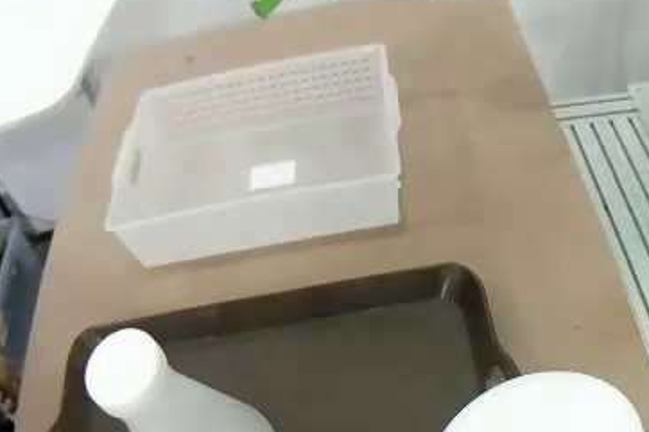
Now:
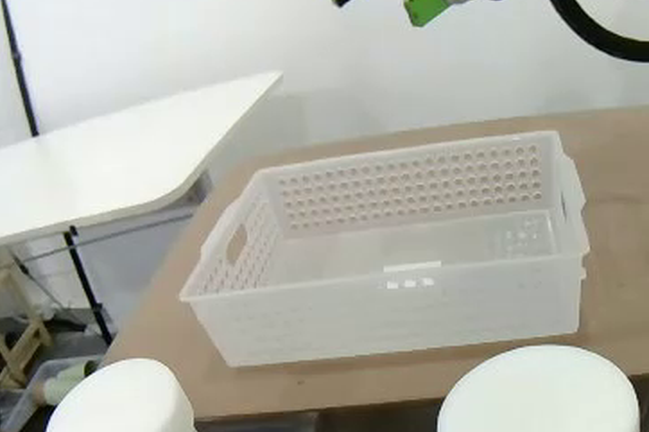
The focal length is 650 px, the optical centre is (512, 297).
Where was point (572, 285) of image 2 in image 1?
[393, 192]
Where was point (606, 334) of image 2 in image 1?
[420, 223]
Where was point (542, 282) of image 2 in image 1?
[368, 193]
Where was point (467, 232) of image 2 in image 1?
[315, 130]
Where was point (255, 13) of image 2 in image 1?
out of view
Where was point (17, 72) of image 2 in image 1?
out of view
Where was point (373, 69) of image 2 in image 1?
out of view
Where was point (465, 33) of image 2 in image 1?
out of view
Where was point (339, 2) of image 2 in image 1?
out of view
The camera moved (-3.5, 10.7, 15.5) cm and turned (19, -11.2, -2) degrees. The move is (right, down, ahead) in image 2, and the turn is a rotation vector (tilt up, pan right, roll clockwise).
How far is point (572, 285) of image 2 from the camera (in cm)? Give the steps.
Same point in image 1: (393, 192)
Lens distortion: small
With the camera's turn undone = (393, 192) rotated by (-19, 11.2, 2) degrees = (522, 408)
Parallax in y = 408 - 285 = 123 px
Pixels from centre = 408 - 297 = 111 px
Depth = (focal length · move down - pixels from centre · move ahead) / parallax = (650 · 10.7 - 111 · 15.5) / 123 = (6955 - 1720.5) / 123 = 5234.5 / 123 = 42.6 cm
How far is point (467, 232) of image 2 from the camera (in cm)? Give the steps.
Same point in image 1: (315, 130)
Lens distortion: too large to triangulate
Depth ≈ 58.4 cm
